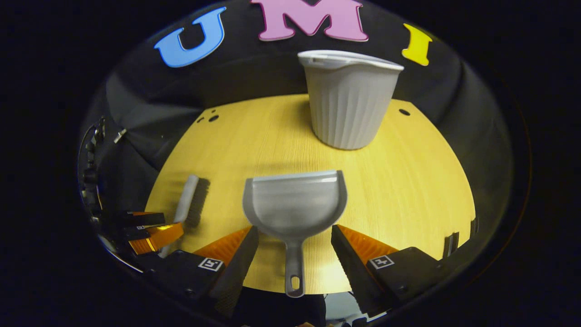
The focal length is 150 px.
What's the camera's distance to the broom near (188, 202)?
Roughly 0.243 m
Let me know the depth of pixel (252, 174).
Roughly 0.342 m
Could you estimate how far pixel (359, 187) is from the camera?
Roughly 0.277 m
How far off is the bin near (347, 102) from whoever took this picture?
Roughly 0.221 m
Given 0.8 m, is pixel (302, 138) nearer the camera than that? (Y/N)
Y
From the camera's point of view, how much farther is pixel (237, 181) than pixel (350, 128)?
Roughly 0.063 m
